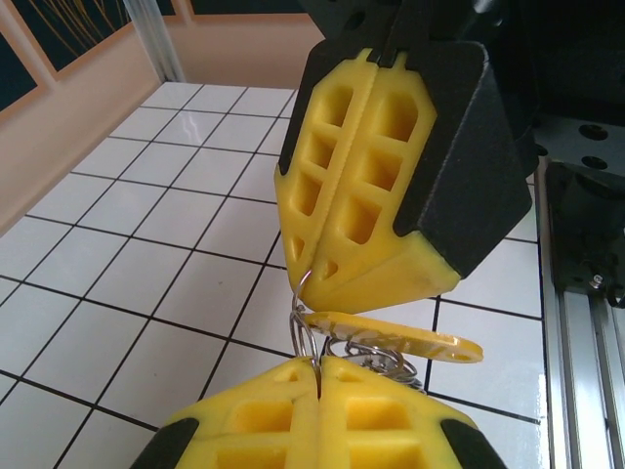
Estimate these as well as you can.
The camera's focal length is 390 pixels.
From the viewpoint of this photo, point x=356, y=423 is 0.073 m away.
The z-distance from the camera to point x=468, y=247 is 0.096 m.
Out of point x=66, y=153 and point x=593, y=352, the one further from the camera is point x=66, y=153.
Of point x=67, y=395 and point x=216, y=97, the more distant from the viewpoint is point x=216, y=97.
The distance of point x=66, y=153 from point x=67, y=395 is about 0.459 m.
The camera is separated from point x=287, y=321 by 0.408 m.
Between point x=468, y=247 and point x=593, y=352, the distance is 0.353 m.
